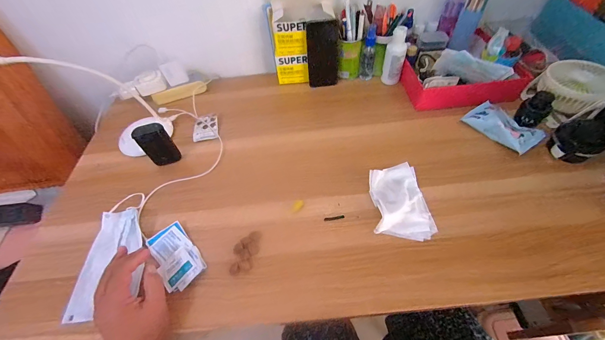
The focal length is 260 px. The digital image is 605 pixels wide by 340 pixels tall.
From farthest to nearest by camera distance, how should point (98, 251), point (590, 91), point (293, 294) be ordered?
point (590, 91), point (98, 251), point (293, 294)

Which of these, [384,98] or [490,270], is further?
[384,98]

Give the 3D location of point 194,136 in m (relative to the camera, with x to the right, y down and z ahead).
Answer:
(-0.239, -0.074, 0.566)

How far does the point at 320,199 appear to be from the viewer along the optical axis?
457 millimetres

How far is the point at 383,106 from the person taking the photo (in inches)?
23.87

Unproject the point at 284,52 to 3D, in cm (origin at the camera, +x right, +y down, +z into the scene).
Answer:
(-4.1, -27.4, 59.7)

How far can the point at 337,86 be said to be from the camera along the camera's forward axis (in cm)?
65.0

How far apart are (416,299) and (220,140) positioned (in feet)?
1.501

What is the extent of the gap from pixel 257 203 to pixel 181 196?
146mm

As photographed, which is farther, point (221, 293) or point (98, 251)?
point (98, 251)

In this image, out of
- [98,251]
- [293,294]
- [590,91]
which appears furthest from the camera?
[590,91]

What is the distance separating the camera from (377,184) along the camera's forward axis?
0.443 m

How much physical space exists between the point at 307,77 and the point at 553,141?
0.503 meters

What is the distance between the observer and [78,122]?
72.3 centimetres

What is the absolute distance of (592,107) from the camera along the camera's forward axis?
0.452m

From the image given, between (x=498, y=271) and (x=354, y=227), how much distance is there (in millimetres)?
210

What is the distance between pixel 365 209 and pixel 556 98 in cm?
42.0

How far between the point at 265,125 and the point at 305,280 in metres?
0.351

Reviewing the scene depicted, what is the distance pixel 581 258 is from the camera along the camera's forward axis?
0.380m

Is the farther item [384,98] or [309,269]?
[384,98]

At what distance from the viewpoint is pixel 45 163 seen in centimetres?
72.8

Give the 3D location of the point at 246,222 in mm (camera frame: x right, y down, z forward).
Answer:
(-95, 89, 436)

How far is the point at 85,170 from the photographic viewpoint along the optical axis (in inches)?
20.78
